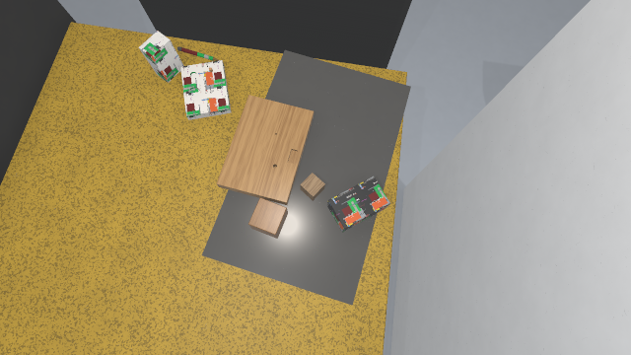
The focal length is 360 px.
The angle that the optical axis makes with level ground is 73°.
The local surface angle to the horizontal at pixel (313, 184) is 0°.
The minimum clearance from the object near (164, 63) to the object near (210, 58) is 0.022 m.
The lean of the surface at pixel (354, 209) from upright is 90°.
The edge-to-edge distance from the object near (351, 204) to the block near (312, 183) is 0.027 m.
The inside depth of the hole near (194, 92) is 0.007 m.
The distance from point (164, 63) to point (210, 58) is 0.104 m.
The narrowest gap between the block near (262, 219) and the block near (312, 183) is 0.052 m.
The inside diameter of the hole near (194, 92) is 0.026 m.
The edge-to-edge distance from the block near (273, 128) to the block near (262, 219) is 0.010 m.
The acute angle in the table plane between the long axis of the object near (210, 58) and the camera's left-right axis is 18°.
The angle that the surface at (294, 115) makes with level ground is 0°.
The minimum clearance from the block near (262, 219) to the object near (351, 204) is 0.079 m.
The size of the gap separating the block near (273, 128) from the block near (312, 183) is 0.016 m.
